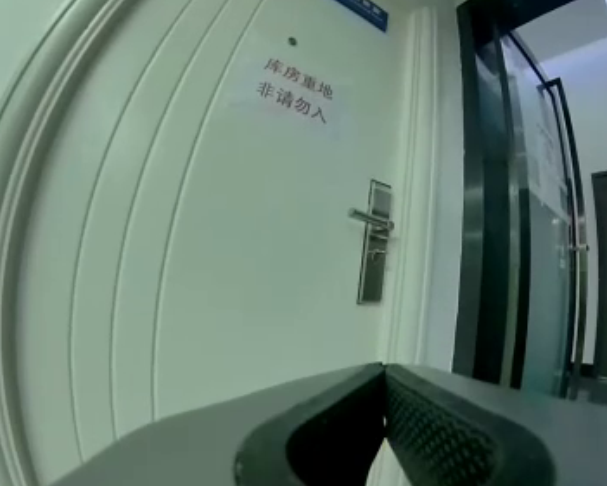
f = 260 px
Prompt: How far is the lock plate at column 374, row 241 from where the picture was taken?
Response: 68.5 centimetres

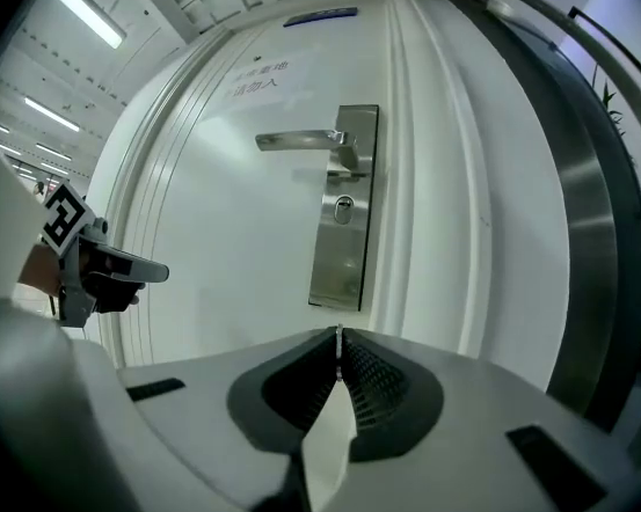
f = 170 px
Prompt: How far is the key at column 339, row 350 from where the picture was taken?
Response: 10.0 centimetres

